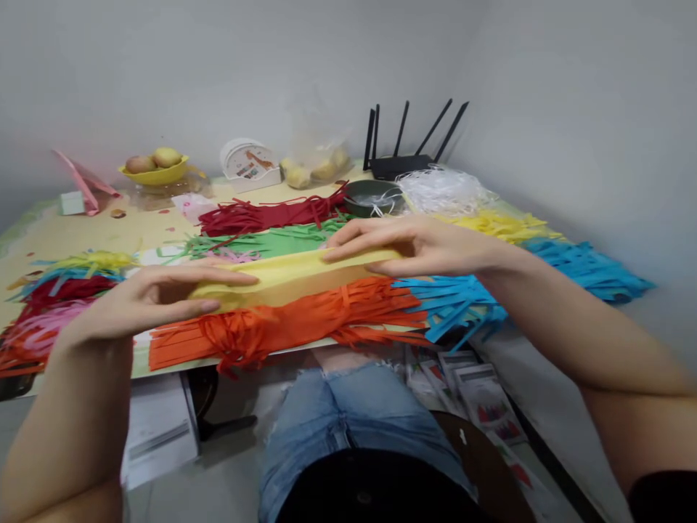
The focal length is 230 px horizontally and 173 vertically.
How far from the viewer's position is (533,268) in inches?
8.35

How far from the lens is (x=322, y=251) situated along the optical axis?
211 mm

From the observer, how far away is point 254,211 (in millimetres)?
601

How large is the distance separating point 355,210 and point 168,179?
52.8 cm

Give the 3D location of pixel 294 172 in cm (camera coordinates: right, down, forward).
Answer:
(-15.9, -35.3, 67.0)

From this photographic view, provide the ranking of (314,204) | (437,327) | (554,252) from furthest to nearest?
(314,204) > (554,252) > (437,327)

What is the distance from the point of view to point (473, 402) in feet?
3.269

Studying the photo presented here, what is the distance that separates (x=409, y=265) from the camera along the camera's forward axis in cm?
18.9

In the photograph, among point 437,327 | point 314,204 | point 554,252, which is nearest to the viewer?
point 437,327

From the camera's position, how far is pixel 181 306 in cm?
14.6

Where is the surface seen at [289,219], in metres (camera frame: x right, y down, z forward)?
(-0.159, -0.153, 0.611)

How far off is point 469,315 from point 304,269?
14.86 inches

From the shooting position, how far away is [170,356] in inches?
12.94

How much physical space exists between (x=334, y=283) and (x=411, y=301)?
27.2 centimetres

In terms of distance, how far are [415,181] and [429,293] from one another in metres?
0.436

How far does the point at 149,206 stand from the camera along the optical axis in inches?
24.57

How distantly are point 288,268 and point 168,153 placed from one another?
0.719m

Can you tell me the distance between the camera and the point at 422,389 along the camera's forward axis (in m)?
1.067

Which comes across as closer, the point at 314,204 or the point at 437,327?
the point at 437,327

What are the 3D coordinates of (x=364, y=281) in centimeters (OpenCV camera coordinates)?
(2.8, 5.4, 47.2)

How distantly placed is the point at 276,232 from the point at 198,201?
0.298 meters

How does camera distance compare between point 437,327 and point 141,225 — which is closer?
point 437,327
